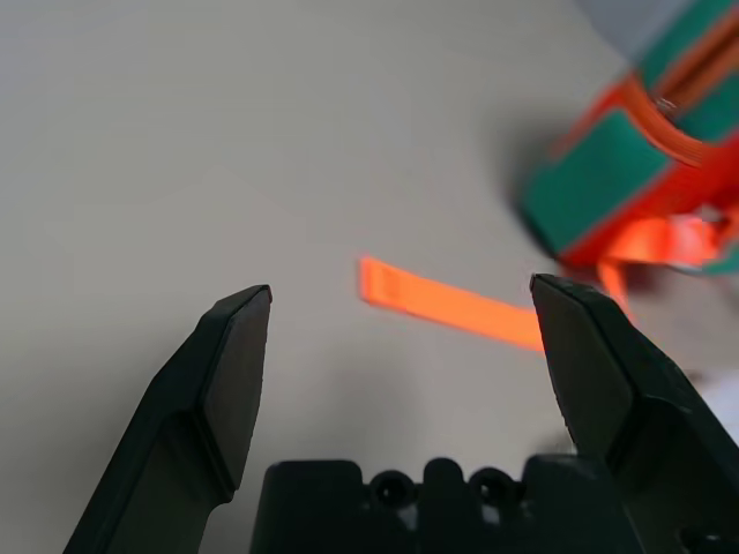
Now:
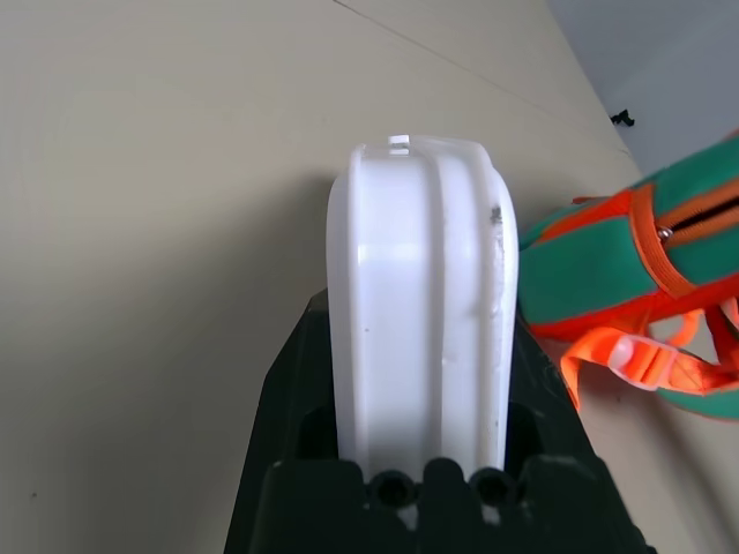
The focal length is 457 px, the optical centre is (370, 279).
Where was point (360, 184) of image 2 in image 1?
moved
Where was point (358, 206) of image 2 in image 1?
moved
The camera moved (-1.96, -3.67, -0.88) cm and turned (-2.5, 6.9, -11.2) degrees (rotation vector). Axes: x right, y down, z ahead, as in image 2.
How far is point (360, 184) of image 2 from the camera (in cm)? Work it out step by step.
In image 1: it moved, so can't triangulate
Estimated depth ≈ 7.1 cm
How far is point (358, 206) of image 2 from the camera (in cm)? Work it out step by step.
In image 1: it moved, so can't triangulate
Estimated depth ≈ 7.0 cm
